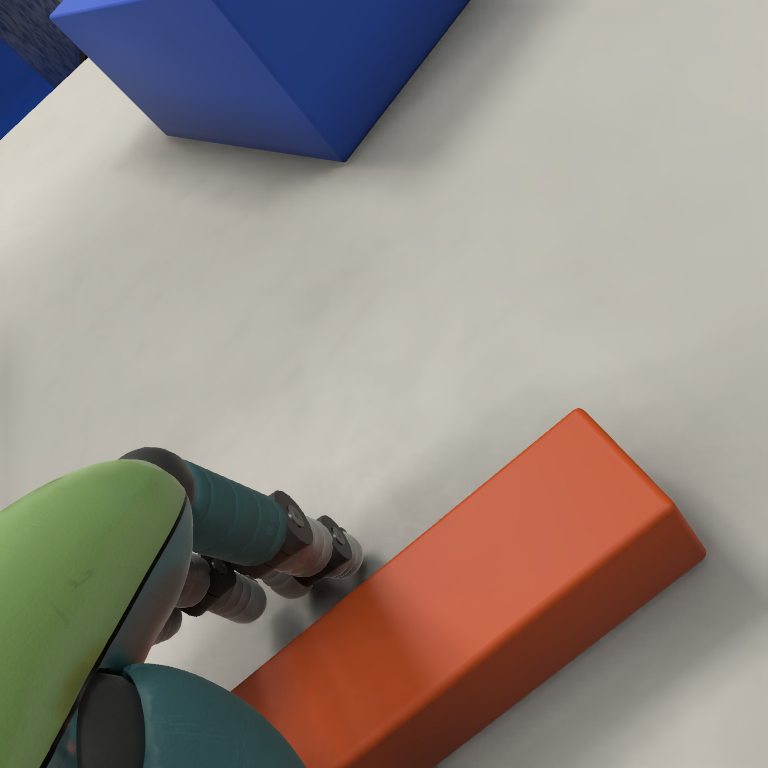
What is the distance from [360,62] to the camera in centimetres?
34.6

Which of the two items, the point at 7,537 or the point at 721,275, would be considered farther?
the point at 721,275

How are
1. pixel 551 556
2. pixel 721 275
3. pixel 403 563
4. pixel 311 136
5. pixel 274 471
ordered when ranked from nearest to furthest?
pixel 551 556 → pixel 403 563 → pixel 721 275 → pixel 274 471 → pixel 311 136

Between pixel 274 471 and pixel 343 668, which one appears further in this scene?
pixel 274 471

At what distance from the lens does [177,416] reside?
32.4 cm

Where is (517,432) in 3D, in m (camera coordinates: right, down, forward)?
(0.040, 0.015, 0.219)

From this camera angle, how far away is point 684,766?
152mm

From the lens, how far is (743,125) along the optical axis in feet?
0.763

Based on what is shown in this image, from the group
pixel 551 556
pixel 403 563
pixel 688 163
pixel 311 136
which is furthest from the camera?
pixel 311 136

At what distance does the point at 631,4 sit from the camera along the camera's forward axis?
0.980ft

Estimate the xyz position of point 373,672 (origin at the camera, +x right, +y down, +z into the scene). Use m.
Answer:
(-0.002, 0.067, 0.169)

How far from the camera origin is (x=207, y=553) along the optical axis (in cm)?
15.6

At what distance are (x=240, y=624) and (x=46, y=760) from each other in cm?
16.8

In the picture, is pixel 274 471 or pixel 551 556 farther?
pixel 274 471

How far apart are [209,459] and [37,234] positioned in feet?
1.190

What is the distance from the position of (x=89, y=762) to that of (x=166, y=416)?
0.257m

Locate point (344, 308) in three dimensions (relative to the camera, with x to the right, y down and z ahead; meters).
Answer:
(-0.016, -0.031, 0.298)

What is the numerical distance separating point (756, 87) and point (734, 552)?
15.8 centimetres

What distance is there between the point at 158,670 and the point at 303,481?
6.41 inches

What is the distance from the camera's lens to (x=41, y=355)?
17.33 inches

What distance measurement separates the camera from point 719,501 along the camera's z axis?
0.577ft

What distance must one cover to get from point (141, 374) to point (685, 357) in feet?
0.848

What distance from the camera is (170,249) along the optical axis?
1.372ft
